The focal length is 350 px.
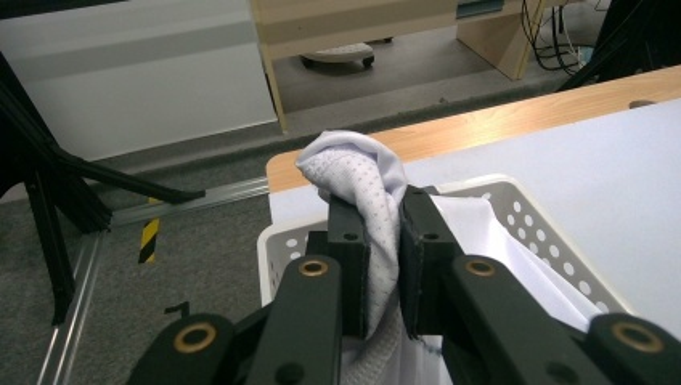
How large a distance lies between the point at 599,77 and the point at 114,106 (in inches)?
74.60

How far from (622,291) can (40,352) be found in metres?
1.274

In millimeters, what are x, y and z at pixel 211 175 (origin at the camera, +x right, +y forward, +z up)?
(-511, 1366, 66)

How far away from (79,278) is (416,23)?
1.508 m

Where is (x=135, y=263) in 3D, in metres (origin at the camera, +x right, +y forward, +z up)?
(-0.657, 1.106, -0.229)

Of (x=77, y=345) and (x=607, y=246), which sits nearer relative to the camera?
(x=607, y=246)

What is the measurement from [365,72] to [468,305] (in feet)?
6.277

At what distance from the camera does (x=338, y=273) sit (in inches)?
2.77

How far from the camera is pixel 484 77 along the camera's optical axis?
1.733 metres

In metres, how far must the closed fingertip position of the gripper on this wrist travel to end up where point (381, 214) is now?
0.023

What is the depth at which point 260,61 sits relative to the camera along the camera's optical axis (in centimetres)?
130.0

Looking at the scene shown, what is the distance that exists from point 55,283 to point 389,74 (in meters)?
1.616

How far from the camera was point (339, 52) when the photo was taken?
5.929ft

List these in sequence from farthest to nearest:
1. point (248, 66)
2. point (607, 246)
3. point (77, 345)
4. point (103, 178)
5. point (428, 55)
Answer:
point (428, 55) > point (248, 66) > point (103, 178) > point (77, 345) > point (607, 246)

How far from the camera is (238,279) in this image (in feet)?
3.410

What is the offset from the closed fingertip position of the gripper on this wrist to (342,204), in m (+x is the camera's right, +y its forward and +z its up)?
(-0.009, -0.016, 0.004)

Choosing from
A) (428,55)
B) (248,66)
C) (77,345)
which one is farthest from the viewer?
(428,55)

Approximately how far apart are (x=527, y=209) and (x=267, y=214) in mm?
1034

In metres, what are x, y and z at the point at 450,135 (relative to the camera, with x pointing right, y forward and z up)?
(0.153, 0.490, 0.080)

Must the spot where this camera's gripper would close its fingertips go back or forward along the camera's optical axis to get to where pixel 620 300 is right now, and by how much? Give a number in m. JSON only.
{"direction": "forward", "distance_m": 0.090}

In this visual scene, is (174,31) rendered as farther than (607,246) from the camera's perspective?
Yes

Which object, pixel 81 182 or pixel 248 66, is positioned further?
pixel 248 66

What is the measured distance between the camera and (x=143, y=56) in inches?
45.95

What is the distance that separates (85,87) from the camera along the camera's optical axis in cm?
117.6

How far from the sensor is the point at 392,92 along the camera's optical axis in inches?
66.97

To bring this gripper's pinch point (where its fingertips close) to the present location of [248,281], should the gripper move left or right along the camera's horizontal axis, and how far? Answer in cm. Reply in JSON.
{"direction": "left", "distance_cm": 28.6}

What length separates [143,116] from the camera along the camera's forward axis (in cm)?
130.3
